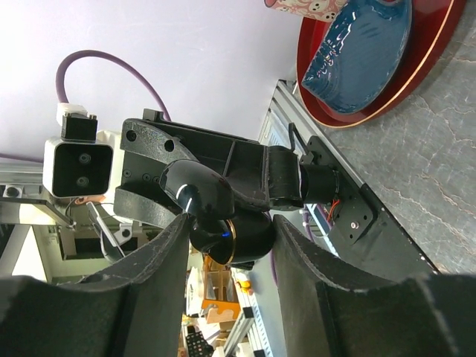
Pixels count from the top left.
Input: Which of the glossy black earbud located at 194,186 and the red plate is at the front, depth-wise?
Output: glossy black earbud
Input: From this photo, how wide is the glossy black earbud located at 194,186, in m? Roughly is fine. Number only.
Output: 0.02
